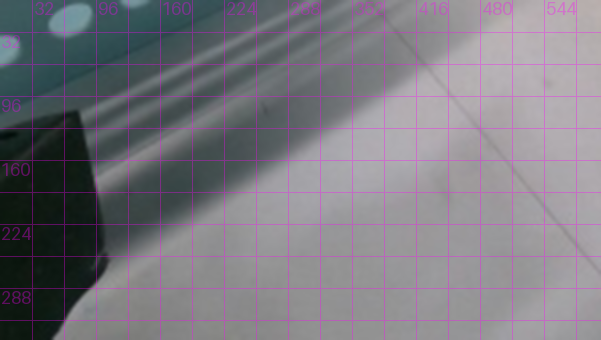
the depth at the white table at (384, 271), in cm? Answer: 12.9 cm.
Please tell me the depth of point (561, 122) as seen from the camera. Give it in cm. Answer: 14.9 cm.
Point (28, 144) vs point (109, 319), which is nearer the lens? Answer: Point (28, 144).
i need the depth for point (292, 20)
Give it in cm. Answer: 15.3 cm.
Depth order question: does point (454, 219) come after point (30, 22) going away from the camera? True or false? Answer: True.
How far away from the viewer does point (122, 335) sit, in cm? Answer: 11.9 cm.
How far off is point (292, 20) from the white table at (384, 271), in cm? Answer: 6.9 cm.
